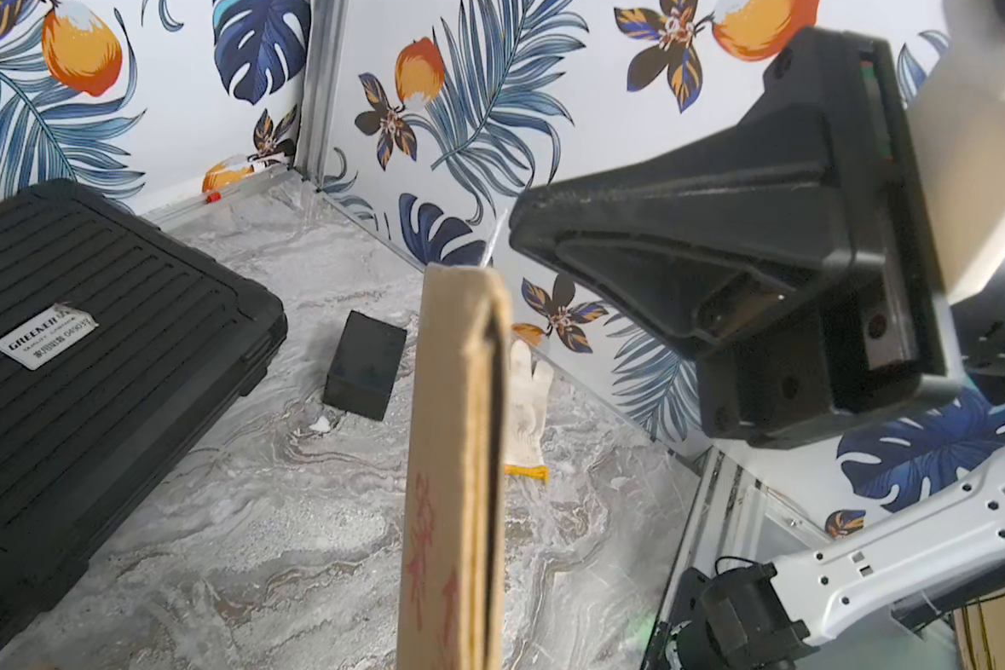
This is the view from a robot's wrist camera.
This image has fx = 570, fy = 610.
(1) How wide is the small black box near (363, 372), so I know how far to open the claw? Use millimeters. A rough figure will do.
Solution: 69 mm
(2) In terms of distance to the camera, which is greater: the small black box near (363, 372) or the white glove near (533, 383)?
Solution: The white glove
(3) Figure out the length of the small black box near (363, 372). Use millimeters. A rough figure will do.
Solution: 112 mm
